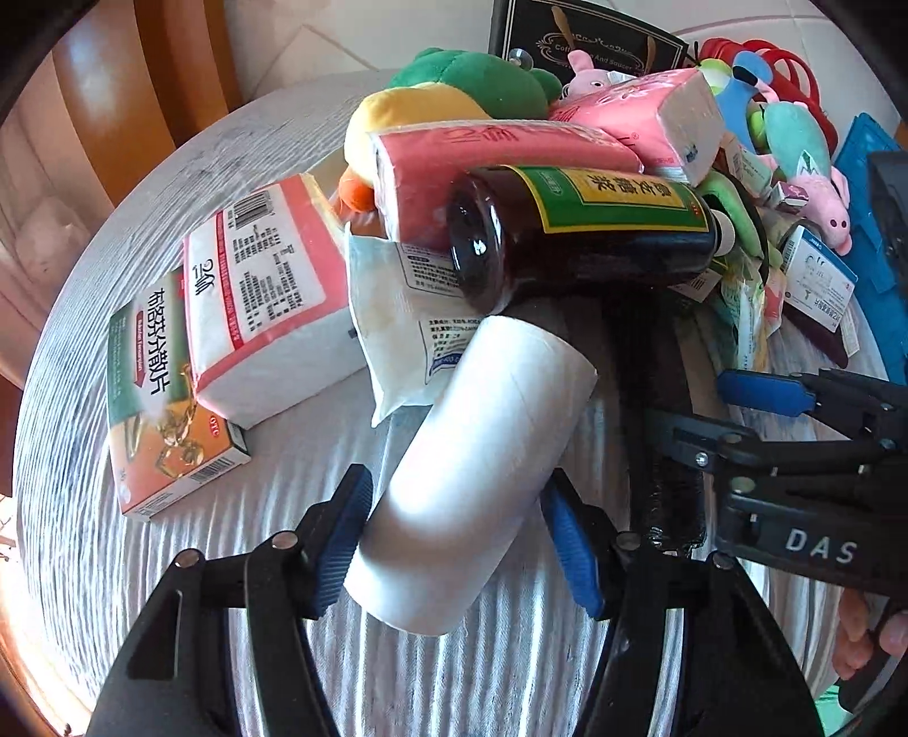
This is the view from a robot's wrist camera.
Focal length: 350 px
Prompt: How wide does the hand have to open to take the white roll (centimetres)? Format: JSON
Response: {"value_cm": 4.0}

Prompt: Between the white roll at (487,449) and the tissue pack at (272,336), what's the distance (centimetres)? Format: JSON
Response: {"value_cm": 8.0}

